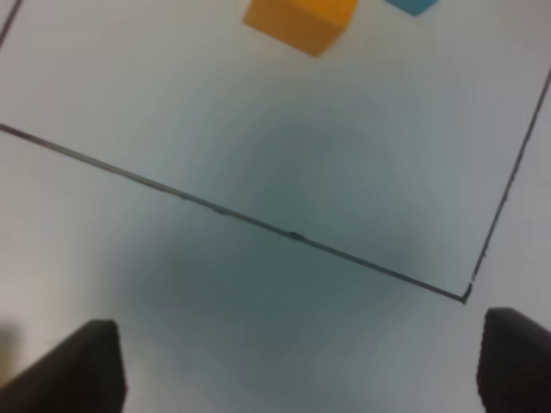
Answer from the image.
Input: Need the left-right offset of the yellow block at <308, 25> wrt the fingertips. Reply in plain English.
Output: Seen from the wrist camera, the yellow block at <308, 25> is offset from the fingertips by 1.5 cm right.
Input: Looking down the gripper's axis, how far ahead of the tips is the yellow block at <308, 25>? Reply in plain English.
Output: In the pointing direction, the distance still to close between the jaws and the yellow block at <308, 25> is 13.3 cm.
